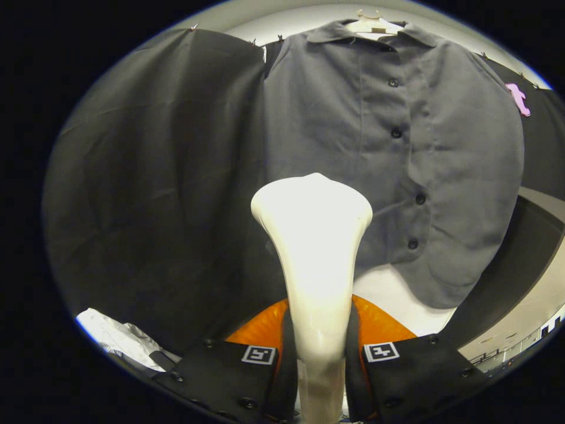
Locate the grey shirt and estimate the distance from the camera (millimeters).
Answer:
(392, 159), 220 millimeters

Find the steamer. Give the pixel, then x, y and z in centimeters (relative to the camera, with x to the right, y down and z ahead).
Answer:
[312,235], at (1.9, 1.8, 12.4)

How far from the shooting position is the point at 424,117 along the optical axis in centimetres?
18.0

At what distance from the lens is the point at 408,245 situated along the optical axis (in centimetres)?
23.7

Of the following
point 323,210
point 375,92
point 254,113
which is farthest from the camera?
point 254,113

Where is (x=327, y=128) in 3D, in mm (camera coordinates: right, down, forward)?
(59, -139, 247)

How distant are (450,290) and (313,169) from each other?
34.5 cm

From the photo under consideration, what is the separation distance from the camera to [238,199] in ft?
3.02

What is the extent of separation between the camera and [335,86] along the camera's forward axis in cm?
22.6

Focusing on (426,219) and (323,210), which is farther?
(426,219)

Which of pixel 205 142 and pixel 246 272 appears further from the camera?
pixel 246 272

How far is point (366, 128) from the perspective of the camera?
8.85 inches

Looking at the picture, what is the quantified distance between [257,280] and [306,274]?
105.6 cm

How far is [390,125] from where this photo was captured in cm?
20.7

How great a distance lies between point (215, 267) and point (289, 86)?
33.08 inches

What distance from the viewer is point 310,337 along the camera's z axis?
0.287 ft

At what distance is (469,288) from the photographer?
0.20 metres

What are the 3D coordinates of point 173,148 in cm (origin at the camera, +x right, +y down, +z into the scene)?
(-41.4, -26.6, 59.4)
